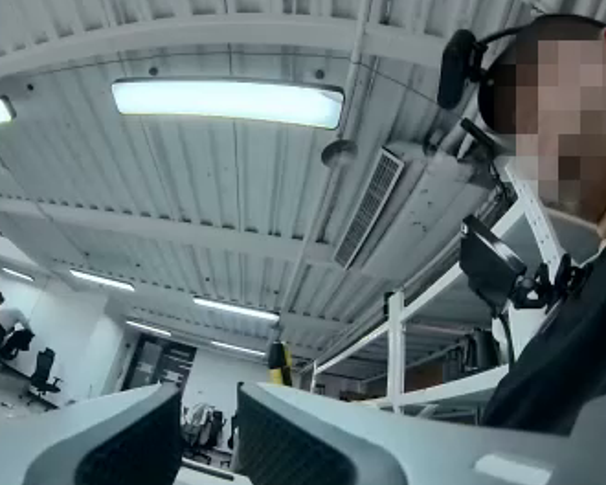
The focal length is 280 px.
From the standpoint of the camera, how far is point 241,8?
1.172 metres

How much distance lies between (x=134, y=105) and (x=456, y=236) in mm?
2234

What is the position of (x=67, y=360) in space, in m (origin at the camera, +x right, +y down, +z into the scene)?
(-4.499, 2.468, 3.883)

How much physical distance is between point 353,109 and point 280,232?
4.576 feet

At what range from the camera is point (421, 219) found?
6.419ft

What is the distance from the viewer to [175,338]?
526.1 cm

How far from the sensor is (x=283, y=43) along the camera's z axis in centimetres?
118.6

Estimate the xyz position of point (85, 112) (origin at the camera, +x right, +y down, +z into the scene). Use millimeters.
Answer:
(-1626, -1071, 1601)

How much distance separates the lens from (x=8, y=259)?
362.2 cm

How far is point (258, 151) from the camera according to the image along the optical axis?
1.955 meters

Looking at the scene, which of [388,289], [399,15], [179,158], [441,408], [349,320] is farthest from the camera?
[349,320]

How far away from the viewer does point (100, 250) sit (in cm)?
354.6

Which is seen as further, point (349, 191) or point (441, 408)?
point (349, 191)

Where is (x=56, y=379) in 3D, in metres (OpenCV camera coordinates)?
(-4.601, 2.810, 3.614)

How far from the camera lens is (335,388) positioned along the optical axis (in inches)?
126.51

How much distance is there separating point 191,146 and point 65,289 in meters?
5.189

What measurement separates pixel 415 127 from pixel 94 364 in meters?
6.185

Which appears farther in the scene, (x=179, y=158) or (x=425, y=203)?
(x=179, y=158)

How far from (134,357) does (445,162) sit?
6212 mm

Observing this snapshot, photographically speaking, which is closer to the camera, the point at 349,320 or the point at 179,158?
the point at 179,158

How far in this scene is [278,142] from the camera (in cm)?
188.6

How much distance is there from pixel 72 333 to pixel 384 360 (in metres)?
5.631

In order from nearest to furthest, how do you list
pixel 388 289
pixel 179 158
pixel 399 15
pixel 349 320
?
pixel 399 15 → pixel 179 158 → pixel 388 289 → pixel 349 320
